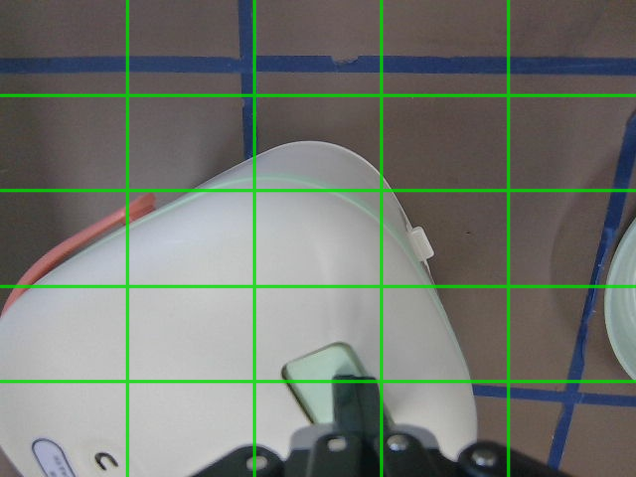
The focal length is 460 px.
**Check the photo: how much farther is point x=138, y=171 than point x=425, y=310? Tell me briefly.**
Looks like 16.9cm.

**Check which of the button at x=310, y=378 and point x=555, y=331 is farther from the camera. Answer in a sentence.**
Point x=555, y=331 is the farther one.

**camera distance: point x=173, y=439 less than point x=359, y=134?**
yes

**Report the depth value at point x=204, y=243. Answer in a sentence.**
The depth is 14.8cm.

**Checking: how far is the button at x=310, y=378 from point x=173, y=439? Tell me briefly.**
roughly 5.8cm

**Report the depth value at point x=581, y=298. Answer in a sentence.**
Its depth is about 32.6cm.

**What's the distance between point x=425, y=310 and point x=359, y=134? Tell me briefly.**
About 17.1cm.

